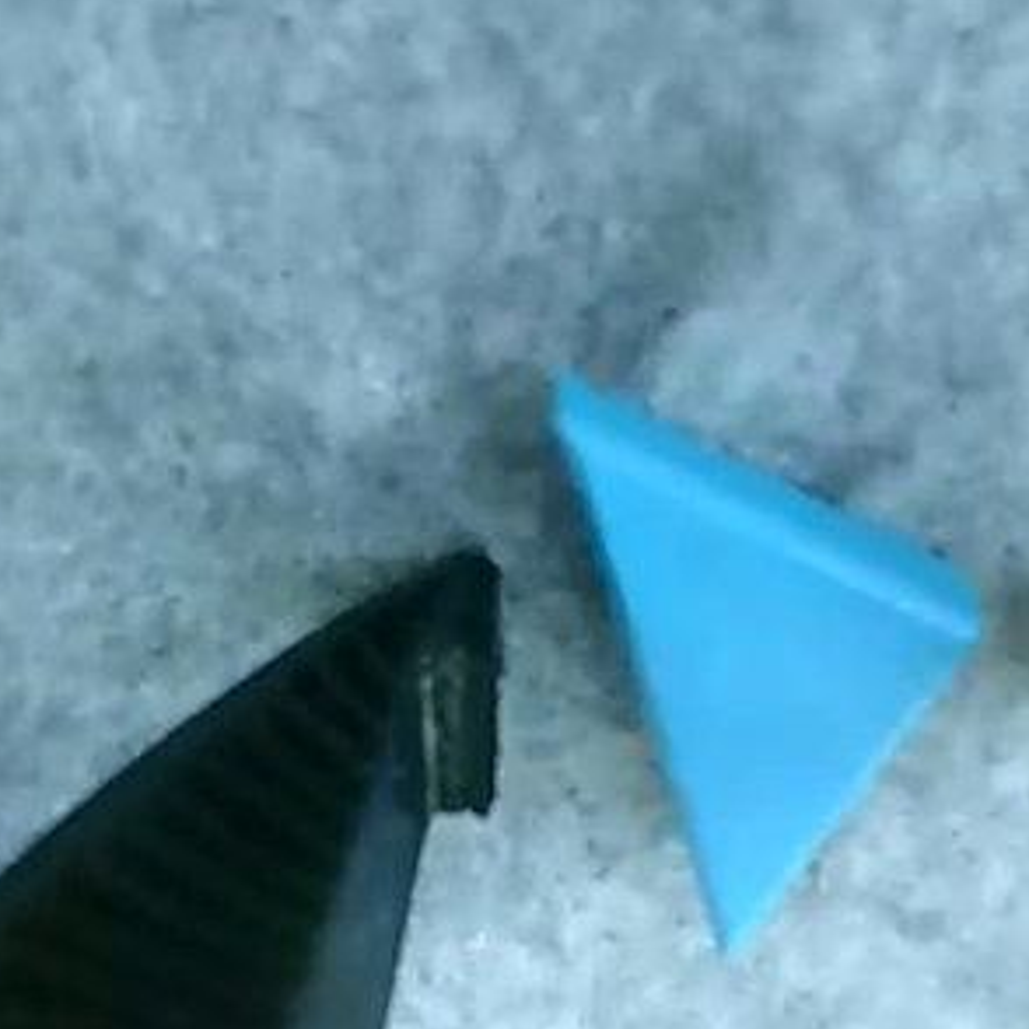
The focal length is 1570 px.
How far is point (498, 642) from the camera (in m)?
0.11
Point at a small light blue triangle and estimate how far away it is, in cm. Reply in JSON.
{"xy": [789, 624], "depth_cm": 10.6}
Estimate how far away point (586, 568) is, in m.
0.12
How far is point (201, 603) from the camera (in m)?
0.12
